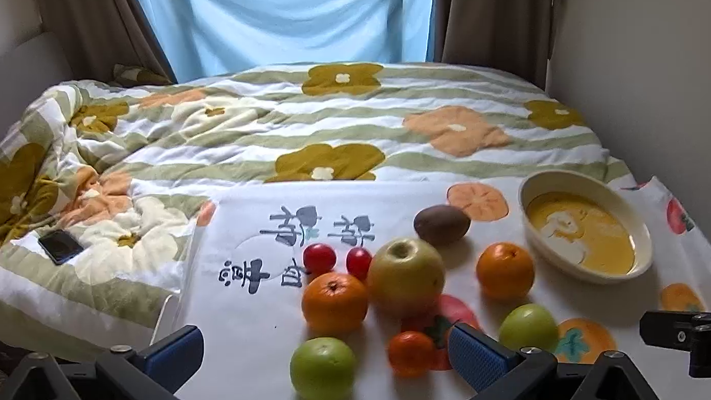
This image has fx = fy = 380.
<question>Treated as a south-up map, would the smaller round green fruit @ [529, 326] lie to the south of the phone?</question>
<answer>no</answer>
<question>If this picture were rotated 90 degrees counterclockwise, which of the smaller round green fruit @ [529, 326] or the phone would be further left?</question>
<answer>the phone</answer>
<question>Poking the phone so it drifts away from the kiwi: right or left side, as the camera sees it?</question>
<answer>right</answer>
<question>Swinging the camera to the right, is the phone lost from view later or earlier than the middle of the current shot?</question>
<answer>earlier</answer>
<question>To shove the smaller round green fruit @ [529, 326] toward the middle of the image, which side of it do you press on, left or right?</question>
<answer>right</answer>
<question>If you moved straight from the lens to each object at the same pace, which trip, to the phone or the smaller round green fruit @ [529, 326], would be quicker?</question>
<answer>the smaller round green fruit</answer>
